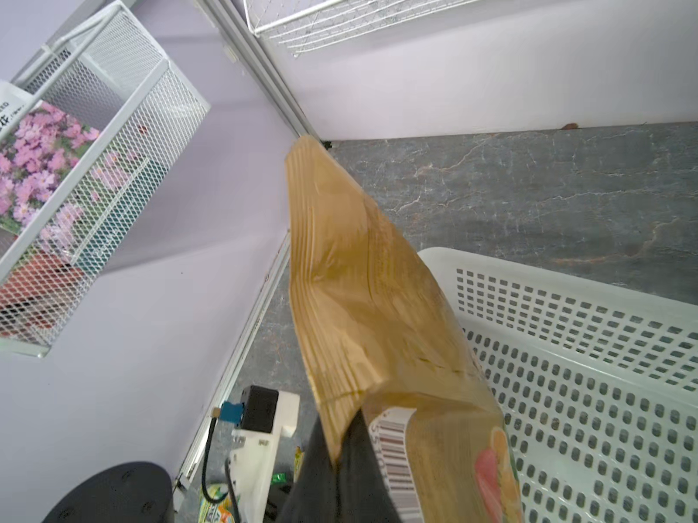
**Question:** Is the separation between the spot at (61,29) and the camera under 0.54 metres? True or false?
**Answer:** True

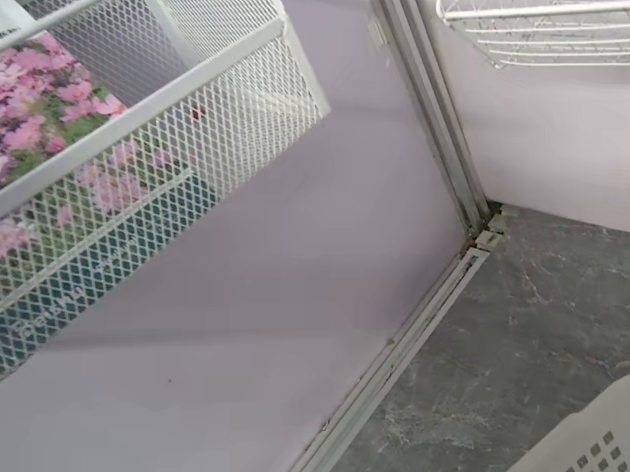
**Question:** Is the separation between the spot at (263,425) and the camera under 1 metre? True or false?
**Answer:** True

